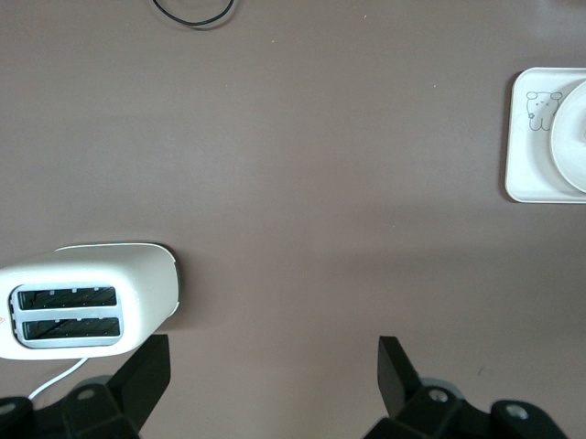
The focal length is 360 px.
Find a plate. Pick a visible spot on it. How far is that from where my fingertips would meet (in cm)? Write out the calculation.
Where the fingertips would meet: pixel (273, 357), depth ~ 16.4 cm
Plate: pixel (569, 127), depth ~ 59.9 cm
Ahead = object depth - fingertip depth = 59.9 - 16.4 = 43.5 cm
Right of the fingertips ~ 47.6 cm
Down from the fingertips ~ -22.6 cm
Total distance = sqrt(ahead**2 + right**2 + down**2) = sqrt(43.5**2 + 47.6**2 + (-22.6)**2) = 68.3 cm
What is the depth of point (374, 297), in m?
0.634
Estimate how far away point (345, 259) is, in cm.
62.5
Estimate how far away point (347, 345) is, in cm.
64.3
